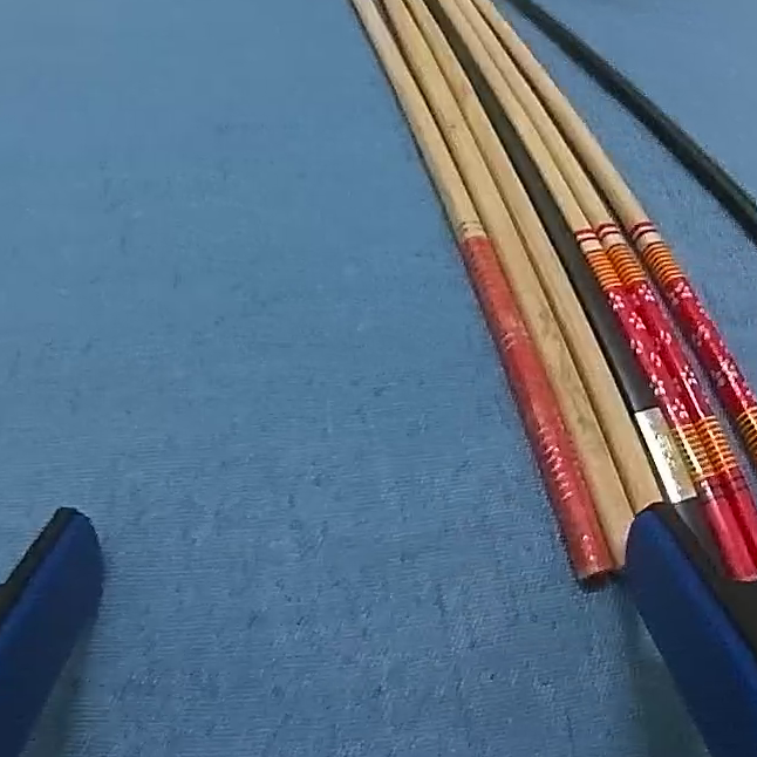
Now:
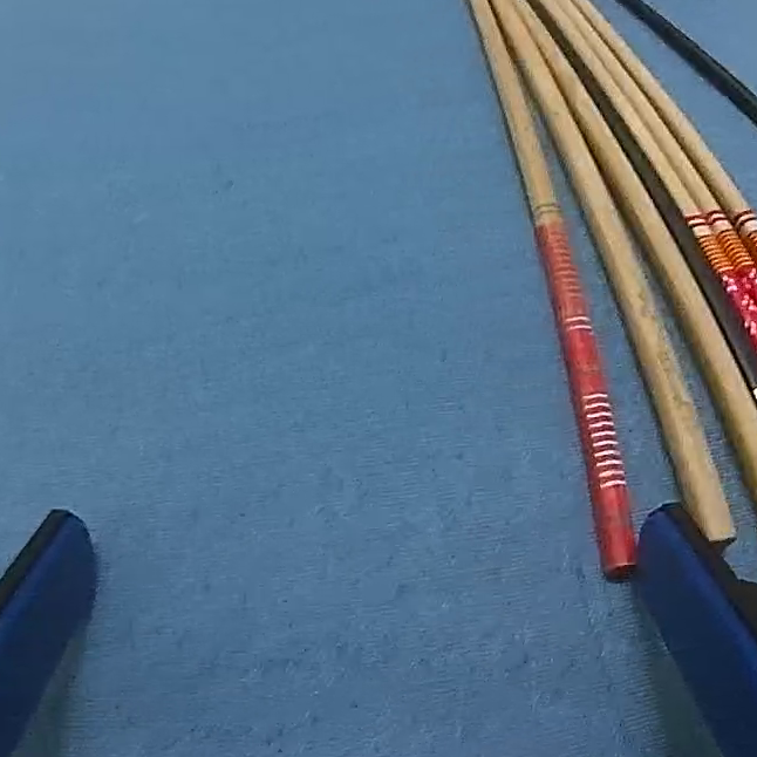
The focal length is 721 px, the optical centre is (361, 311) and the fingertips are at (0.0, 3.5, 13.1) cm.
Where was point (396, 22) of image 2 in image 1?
[312, 31]
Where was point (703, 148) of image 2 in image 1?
[602, 158]
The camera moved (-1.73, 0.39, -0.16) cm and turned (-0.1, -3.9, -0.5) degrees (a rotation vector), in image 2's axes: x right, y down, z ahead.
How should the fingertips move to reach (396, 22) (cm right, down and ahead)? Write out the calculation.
Same point in image 1: (312, 31)
Lens distortion: too large to triangulate
Estimated depth ≈ 21.7 cm
Right of the camera ≈ 1.1 cm
Down from the camera ≈ -9.2 cm
From the fingertips = (right, down, depth) - fingertips = (1.1, -9.2, 21.7) - (0.0, 3.5, 13.1) = (1.1, -12.7, 8.6) cm
Would the fingertips close on that exact spot? no
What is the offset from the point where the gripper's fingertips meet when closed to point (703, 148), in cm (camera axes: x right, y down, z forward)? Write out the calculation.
Same point in image 1: (602, 158)
Lens distortion: too large to triangulate
Estimated depth ≈ 17.5 cm
Right of the camera ≈ 9.2 cm
Down from the camera ≈ -4.4 cm
From the fingertips = (right, down, depth) - fingertips = (9.2, -4.4, 17.5) - (0.0, 3.5, 13.1) = (9.2, -7.9, 4.4) cm
Would the fingertips close on that exact spot? no
